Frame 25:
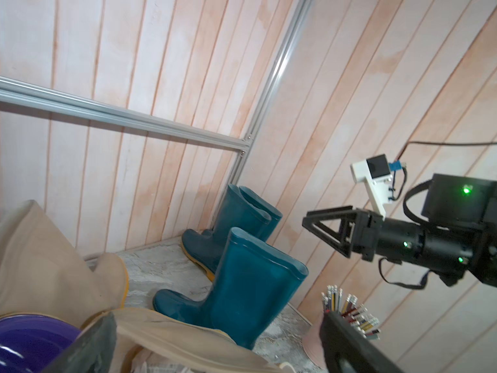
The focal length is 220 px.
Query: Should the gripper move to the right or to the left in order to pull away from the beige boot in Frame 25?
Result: Right
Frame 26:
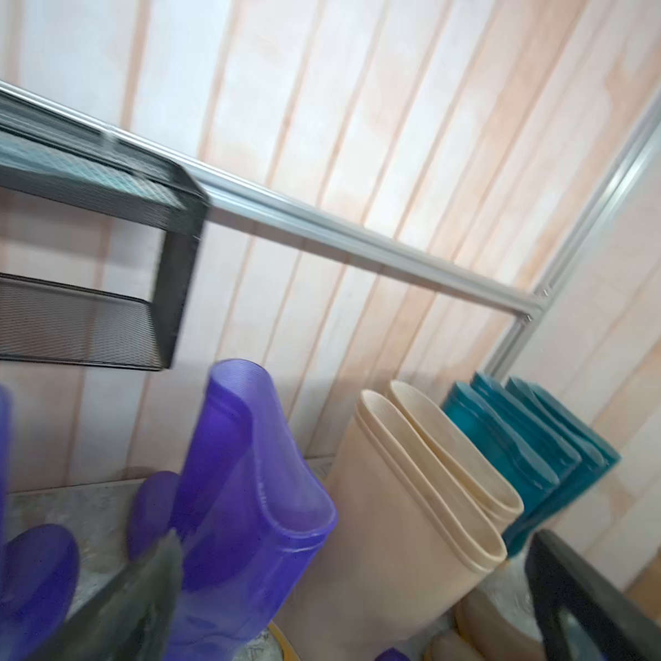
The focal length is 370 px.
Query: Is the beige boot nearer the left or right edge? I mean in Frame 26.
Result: Right
